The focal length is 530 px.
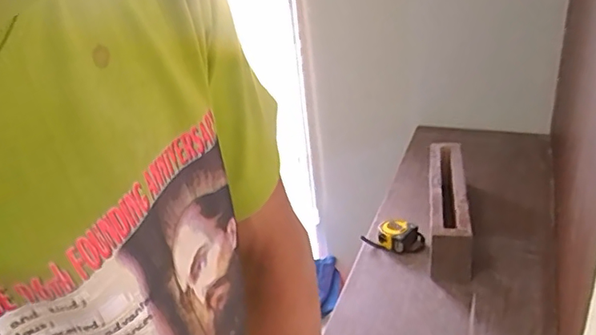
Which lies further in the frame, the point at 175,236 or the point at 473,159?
the point at 473,159

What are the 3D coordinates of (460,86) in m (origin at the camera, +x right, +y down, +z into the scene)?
(0.483, -0.240, 1.577)

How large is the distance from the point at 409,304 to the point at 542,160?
0.606 m

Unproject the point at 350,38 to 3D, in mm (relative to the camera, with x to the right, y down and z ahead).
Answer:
(208, -514, 2103)

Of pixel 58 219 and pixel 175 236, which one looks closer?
pixel 58 219

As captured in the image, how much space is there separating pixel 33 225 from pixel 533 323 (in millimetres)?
839

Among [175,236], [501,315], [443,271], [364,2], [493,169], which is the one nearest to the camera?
[175,236]

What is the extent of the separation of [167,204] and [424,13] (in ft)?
5.717

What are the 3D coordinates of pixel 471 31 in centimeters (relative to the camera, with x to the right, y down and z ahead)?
(52.0, -40.7, 158.8)

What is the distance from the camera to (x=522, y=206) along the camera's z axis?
1.110 metres

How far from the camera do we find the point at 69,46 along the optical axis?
202mm

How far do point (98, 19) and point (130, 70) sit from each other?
0.083ft

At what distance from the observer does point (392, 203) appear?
125.3 cm

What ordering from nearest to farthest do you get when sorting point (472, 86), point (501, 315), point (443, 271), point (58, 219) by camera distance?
point (58, 219)
point (501, 315)
point (443, 271)
point (472, 86)

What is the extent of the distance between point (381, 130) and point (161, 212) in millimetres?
1462

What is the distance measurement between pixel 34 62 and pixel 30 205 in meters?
0.052

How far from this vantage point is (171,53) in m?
0.252

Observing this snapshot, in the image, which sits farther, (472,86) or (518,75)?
(472,86)

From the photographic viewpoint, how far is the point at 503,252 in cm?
103.2

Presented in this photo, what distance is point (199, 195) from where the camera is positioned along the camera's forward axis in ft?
0.923

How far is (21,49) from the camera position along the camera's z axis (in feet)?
0.603

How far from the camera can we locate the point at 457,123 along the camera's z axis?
1.508 m

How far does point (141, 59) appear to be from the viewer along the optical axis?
234mm
